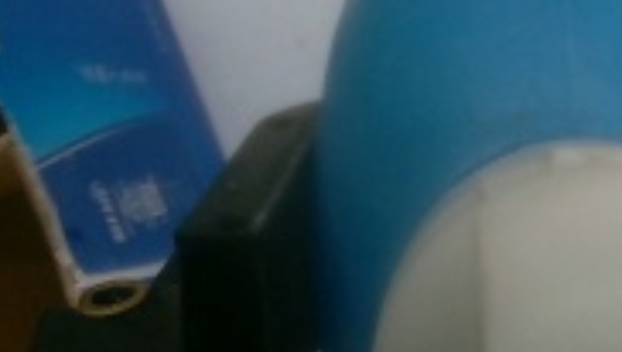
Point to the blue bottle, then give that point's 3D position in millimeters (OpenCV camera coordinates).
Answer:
(545, 63), at (24, -12, 73)

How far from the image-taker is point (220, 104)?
389 mm

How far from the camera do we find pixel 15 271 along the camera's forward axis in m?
0.369

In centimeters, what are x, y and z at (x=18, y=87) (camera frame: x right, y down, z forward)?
(-8.5, -2.7, 24.1)

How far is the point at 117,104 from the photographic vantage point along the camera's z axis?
0.298m

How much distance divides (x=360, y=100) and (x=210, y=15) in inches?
12.30

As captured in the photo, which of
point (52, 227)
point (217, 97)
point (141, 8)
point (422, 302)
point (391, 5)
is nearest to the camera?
point (422, 302)

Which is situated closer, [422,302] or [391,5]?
[422,302]

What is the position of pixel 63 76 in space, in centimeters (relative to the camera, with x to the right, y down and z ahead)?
(-8.0, -3.4, 26.7)

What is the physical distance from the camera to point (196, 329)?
80mm

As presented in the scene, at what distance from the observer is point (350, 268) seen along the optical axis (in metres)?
0.085

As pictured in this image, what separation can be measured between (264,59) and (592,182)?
0.329 meters

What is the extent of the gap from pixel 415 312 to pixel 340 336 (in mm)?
27

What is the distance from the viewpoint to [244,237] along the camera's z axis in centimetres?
7.6

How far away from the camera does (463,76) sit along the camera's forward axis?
7.7cm

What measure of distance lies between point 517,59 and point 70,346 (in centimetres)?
5.0

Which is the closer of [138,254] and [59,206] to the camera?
[59,206]

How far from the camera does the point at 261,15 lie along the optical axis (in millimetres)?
379
